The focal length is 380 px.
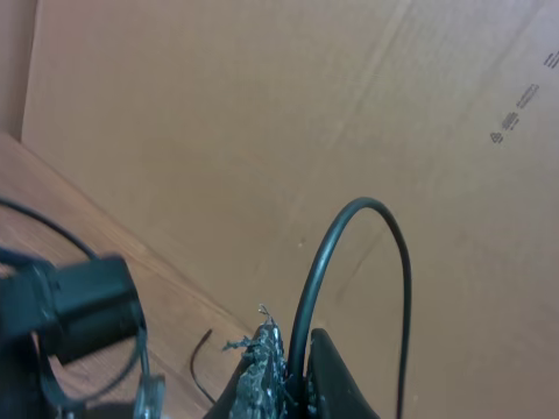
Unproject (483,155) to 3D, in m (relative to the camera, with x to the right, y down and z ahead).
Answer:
(0.260, -0.069, 0.463)

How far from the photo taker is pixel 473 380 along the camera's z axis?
544mm

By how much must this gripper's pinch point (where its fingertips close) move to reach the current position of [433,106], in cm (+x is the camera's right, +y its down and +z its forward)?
(19.5, -16.9, 38.3)

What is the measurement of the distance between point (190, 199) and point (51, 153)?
41.1 centimetres

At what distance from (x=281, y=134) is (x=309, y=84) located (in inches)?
3.52

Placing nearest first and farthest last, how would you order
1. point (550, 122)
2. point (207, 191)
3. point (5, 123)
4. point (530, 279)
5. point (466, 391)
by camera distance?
point (550, 122), point (530, 279), point (466, 391), point (207, 191), point (5, 123)

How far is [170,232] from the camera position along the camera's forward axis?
0.773m

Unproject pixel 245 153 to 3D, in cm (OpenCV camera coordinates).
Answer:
(-5.7, -9.5, 64.1)

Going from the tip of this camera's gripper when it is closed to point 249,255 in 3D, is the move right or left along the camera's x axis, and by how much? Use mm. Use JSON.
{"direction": "left", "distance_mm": 58}

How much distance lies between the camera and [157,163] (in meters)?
0.744

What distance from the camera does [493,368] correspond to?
1.727ft

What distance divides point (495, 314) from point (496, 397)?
0.444ft

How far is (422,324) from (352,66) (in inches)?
15.48

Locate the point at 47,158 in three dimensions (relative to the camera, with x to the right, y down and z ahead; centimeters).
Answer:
(-54.1, -11.9, 91.1)

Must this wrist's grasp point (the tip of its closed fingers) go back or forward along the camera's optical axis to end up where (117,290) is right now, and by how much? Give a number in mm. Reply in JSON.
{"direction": "forward", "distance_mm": 170}

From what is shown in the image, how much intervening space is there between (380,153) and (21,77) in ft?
2.877

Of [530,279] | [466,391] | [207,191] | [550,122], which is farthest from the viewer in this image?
[207,191]

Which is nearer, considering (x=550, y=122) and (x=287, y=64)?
(x=550, y=122)

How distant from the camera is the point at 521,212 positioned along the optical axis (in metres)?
0.457

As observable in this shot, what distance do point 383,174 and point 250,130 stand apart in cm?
23.0

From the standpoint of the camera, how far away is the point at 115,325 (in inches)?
10.62

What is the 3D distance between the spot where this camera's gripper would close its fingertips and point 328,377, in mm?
29

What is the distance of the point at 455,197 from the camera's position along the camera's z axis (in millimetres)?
492

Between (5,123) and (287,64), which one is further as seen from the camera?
(5,123)

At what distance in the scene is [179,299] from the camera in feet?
2.393

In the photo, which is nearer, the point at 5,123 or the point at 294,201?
the point at 294,201

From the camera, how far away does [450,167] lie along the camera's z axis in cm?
48.7
